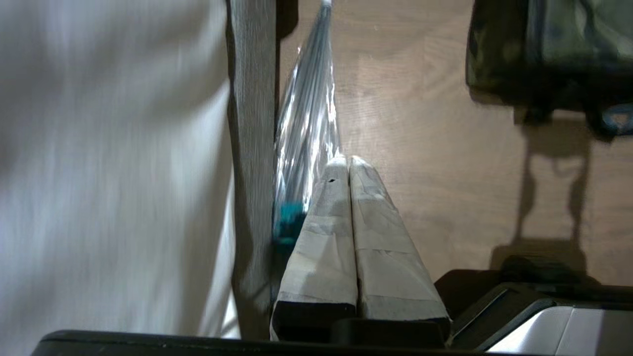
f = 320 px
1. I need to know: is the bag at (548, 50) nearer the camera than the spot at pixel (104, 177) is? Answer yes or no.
No.
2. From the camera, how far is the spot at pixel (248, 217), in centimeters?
32.1
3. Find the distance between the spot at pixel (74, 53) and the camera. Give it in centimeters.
10.2
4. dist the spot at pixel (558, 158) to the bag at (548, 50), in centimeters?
25.7
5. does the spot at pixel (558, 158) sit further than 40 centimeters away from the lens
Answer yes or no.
Yes.
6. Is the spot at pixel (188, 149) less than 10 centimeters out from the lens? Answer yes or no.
No.
